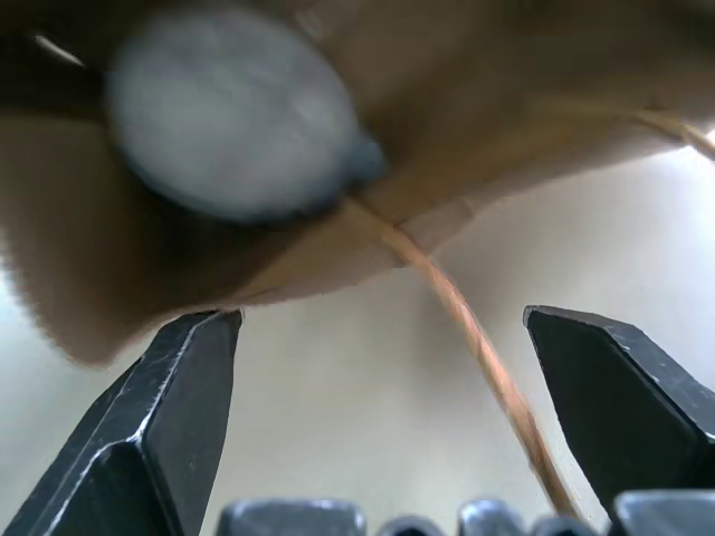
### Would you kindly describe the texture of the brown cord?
Twisted, like rope

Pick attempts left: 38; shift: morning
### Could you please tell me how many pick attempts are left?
38 pick attempts

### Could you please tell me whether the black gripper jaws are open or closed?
The black gripper jaws are open.

### Relative to the camera, is the spot at pixel (160, 374) nearer than the grey-blue fuzzy plush toy at (229, 111)? Return a boolean.
true

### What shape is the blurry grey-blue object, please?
It is roundish.

